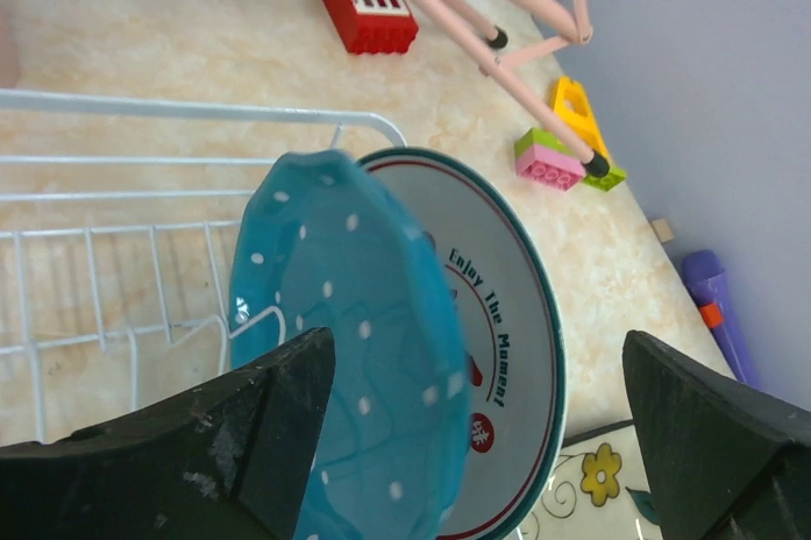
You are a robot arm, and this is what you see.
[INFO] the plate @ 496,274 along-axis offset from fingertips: 6.3 cm
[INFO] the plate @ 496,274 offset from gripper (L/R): 0.9 cm to the right
